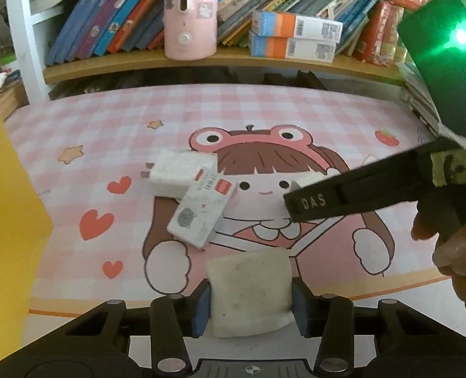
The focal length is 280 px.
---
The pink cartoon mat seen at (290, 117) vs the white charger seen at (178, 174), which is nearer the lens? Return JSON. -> {"estimate": "white charger"}
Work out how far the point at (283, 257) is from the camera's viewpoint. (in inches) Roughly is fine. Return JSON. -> {"estimate_in": 6}
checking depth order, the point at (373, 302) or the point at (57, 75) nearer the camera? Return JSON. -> {"estimate": "point at (373, 302)"}
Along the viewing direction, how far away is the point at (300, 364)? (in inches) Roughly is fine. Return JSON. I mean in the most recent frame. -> {"estimate_in": 2}
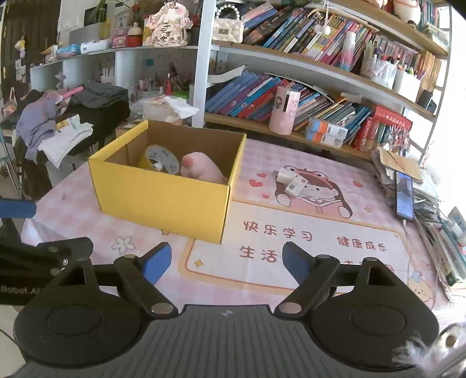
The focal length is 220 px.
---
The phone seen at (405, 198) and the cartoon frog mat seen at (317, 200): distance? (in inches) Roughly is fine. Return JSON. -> {"estimate_in": 12}
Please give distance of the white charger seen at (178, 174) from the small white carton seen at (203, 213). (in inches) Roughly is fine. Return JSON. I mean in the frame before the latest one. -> {"estimate_in": 2}
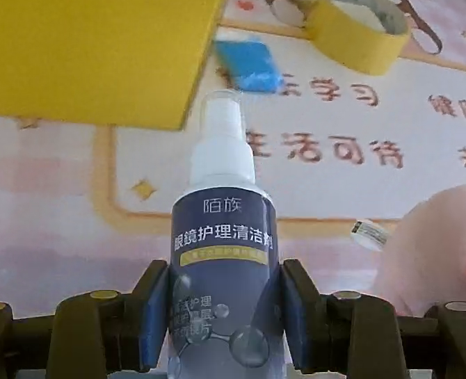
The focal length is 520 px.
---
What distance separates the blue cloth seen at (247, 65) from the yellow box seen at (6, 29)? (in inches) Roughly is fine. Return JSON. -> {"estimate_in": 7}
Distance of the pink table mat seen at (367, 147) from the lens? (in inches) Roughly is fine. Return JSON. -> {"estimate_in": 15}
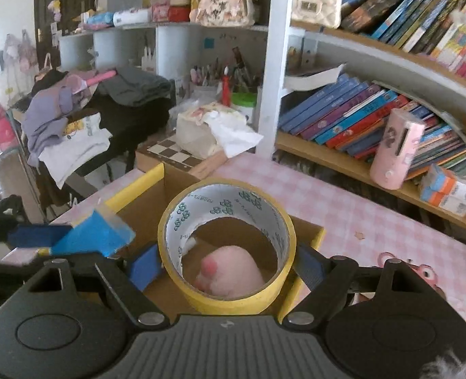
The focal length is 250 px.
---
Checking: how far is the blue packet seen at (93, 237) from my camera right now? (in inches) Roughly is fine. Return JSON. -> {"estimate_in": 6}
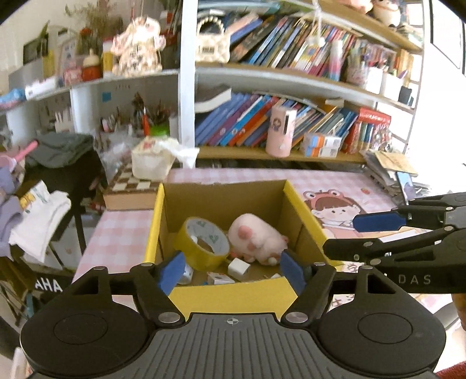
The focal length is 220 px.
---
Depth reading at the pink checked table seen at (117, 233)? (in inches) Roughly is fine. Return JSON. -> {"estimate_in": 16}
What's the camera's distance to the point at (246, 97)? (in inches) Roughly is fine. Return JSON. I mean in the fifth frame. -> {"estimate_in": 26}
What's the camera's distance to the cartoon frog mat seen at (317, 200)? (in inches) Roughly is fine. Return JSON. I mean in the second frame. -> {"estimate_in": 20}
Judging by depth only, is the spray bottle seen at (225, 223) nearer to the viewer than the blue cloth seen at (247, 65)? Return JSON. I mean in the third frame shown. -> {"estimate": true}
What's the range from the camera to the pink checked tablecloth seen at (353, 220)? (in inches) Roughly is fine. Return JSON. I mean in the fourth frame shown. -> {"estimate_in": 18}
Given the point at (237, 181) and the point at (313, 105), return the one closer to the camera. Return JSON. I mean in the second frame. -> {"estimate": "point at (237, 181)"}
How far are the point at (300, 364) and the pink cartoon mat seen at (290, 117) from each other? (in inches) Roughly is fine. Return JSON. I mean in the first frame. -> {"estimate_in": 13}
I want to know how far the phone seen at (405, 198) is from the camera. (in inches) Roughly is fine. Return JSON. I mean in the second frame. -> {"estimate_in": 19}
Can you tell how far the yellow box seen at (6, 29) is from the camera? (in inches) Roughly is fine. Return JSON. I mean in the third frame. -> {"estimate_in": 10}
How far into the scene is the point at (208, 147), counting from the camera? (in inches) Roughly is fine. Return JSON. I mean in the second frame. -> {"estimate_in": 19}
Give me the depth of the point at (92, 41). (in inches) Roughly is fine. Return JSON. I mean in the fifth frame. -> {"estimate_in": 20}
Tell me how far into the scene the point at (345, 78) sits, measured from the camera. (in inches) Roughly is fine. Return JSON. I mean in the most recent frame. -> {"estimate_in": 25}
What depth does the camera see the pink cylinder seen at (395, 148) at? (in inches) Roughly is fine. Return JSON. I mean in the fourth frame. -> {"estimate_in": 17}
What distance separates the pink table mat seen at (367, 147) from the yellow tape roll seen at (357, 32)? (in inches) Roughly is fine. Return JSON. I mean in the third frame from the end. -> {"estimate_in": 4}
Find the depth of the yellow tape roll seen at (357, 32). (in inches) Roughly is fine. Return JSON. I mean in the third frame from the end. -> {"estimate_in": 16}
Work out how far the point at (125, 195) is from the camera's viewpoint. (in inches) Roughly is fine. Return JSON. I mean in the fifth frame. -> {"estimate_in": 18}
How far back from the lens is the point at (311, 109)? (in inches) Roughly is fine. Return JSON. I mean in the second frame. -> {"estimate_in": 29}
